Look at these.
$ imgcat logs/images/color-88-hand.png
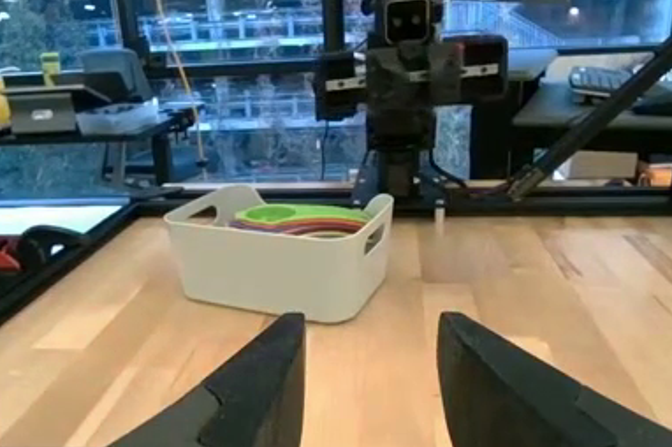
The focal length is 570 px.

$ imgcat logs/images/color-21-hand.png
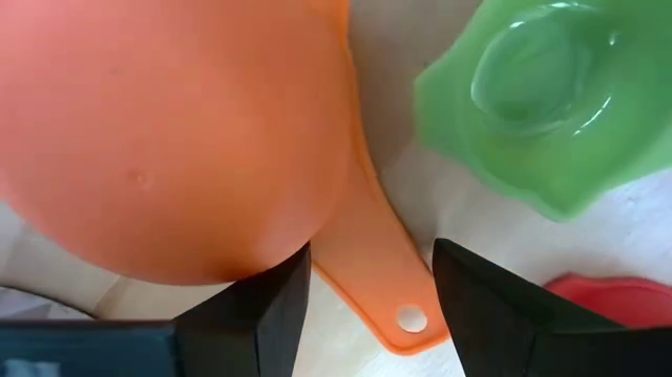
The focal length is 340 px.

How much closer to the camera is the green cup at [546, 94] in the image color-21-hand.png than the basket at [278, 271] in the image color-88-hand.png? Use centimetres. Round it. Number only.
40
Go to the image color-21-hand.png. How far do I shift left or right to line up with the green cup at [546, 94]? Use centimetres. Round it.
right 4
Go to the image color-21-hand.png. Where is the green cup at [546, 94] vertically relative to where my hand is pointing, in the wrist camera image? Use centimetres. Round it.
up 5
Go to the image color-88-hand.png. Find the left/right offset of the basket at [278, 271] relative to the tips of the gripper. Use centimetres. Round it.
left 4
